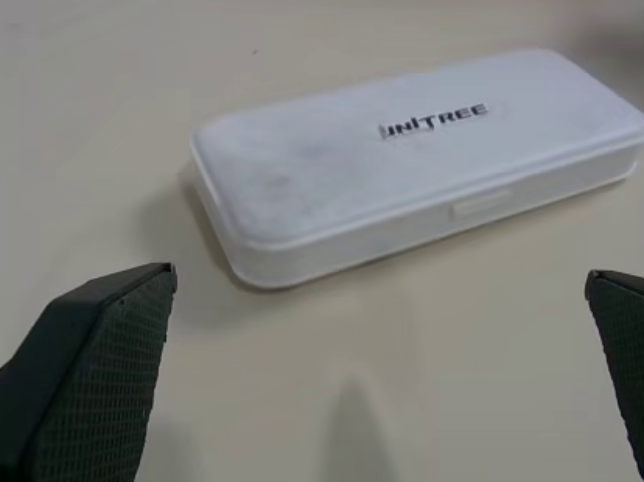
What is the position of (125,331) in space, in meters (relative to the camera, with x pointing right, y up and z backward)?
(-0.026, -0.012, -0.081)

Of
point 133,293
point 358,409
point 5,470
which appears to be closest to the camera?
point 5,470

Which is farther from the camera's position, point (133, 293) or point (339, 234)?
point (339, 234)

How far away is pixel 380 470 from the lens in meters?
0.168

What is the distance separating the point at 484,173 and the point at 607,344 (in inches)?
4.57

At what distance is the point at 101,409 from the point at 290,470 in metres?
0.107

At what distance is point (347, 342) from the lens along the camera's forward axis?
197 mm

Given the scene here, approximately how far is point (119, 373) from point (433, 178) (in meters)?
0.146

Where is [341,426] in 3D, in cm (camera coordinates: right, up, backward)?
(0.6, -5.4, -17.8)

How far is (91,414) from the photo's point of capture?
6.9 centimetres

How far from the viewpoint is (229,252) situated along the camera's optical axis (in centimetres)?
20.4

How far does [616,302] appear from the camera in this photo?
0.309 feet

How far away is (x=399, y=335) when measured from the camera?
0.651ft

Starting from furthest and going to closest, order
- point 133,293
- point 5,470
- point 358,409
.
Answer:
point 358,409, point 133,293, point 5,470

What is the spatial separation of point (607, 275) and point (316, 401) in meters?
0.106

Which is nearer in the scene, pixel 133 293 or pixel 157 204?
pixel 133 293

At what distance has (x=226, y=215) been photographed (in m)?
0.199

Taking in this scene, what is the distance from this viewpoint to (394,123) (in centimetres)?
22.6

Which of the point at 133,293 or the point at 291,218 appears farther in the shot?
the point at 291,218

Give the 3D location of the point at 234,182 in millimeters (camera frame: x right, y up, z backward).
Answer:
(-29, 19, -205)

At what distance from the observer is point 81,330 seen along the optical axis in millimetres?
71

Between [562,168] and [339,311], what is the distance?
0.311ft

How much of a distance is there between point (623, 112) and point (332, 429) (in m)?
0.159
